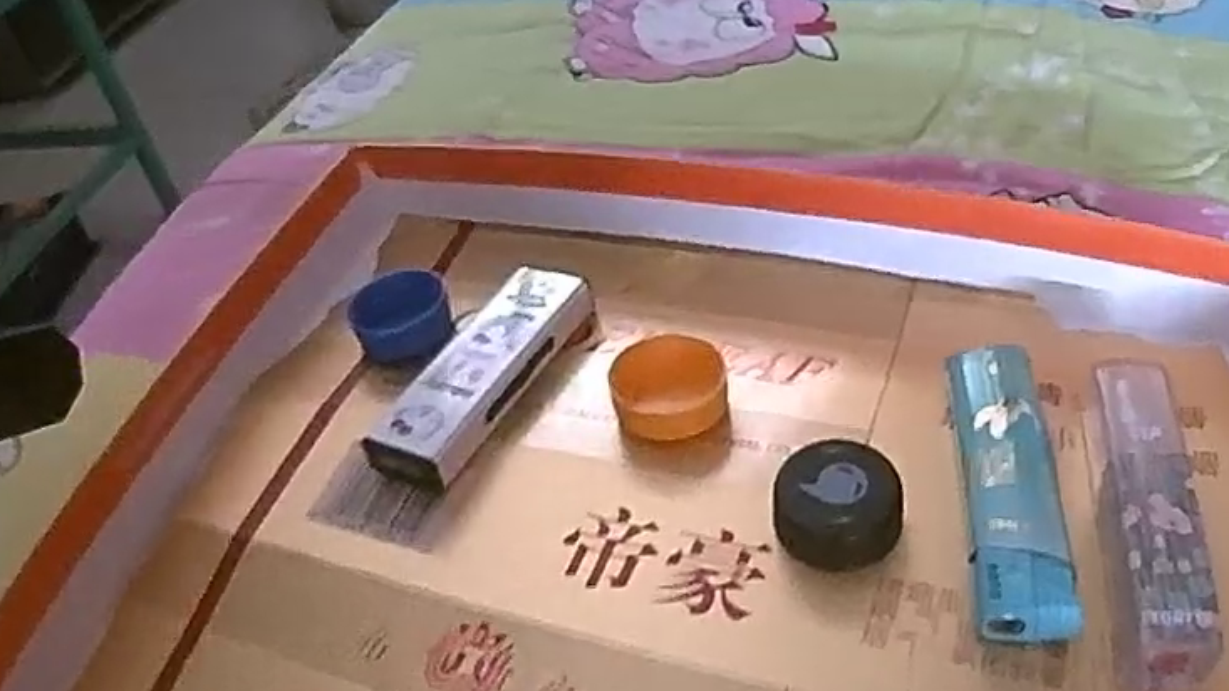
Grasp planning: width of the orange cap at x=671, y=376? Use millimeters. 29 millimeters.
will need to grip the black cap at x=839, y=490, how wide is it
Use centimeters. 2.9 centimeters.
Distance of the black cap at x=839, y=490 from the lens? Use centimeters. 22.8 centimeters.
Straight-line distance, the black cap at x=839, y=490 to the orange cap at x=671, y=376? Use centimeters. 5.8 centimeters.
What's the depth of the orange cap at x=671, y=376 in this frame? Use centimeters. 26.2 centimeters.
